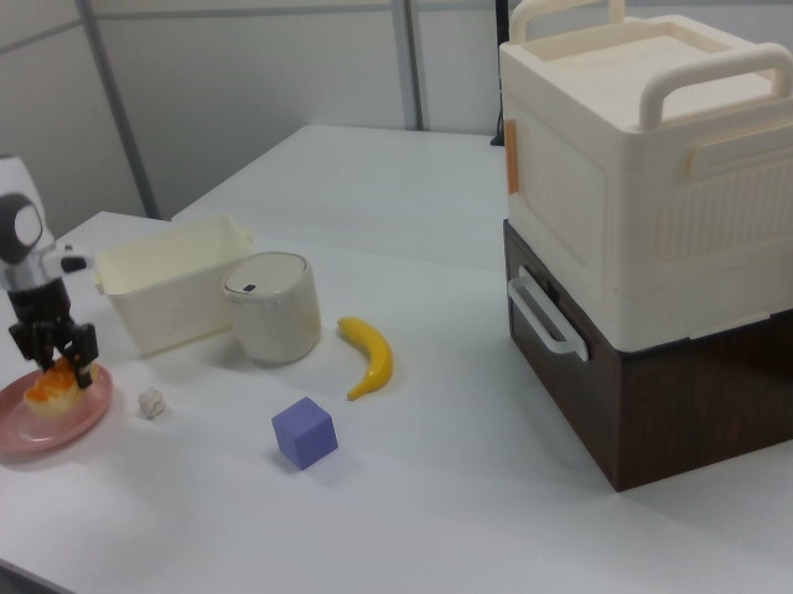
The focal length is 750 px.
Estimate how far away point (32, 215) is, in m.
0.975
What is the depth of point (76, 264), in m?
1.061
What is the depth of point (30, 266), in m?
1.026
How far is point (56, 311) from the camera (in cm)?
107.0
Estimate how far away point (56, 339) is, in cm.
108.8
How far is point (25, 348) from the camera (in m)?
1.128
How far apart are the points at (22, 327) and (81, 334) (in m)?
0.116
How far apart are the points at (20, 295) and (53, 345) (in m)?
0.096
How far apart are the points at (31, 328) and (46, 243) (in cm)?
14.6
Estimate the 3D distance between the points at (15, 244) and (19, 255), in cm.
2.0
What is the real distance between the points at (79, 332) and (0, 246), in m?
0.193
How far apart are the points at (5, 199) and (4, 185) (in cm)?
3.5
